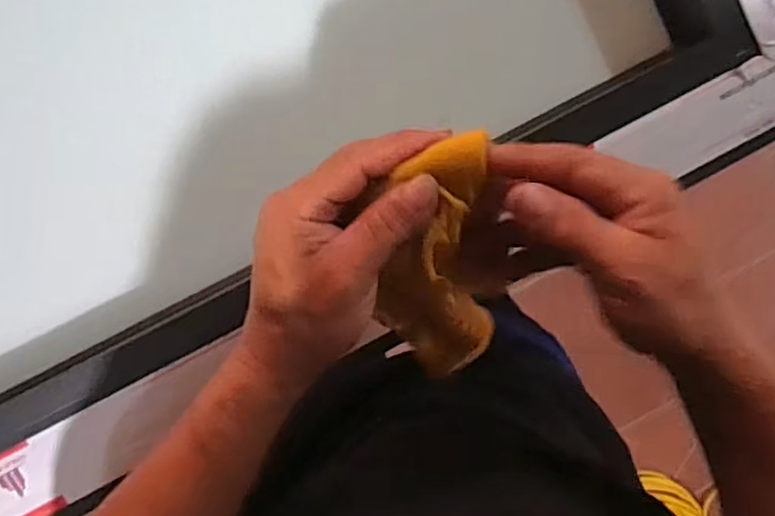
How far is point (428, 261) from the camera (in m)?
0.337
